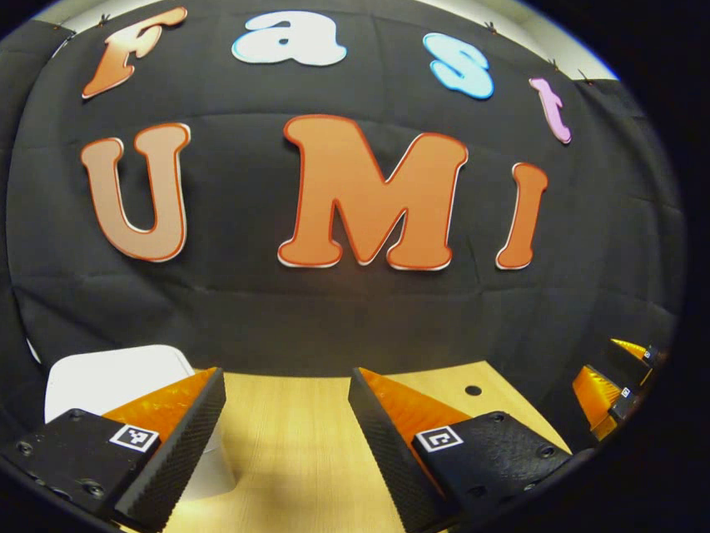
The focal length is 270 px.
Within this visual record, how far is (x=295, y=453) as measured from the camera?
0.360 m

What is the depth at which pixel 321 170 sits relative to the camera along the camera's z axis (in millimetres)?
435

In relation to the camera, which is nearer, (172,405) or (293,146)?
(172,405)

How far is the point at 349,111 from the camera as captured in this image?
0.408 m

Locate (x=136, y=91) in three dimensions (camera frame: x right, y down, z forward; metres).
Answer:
(-0.404, -0.416, 0.284)

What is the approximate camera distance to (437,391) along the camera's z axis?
57.4cm

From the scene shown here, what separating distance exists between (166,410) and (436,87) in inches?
25.51

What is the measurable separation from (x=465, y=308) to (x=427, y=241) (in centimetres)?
22.9

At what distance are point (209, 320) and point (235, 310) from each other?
70 mm

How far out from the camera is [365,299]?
0.550 m

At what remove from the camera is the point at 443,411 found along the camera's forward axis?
0.330 ft

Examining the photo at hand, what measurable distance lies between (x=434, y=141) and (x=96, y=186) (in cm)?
69.8

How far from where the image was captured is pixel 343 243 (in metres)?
0.492

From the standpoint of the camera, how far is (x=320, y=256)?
19.27 inches

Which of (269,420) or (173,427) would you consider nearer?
(173,427)

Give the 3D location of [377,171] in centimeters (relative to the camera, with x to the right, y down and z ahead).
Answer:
(4.8, -19.3, 45.8)

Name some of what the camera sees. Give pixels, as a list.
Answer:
- white garbage bin (105,376)
- wooden desktop (295,464)
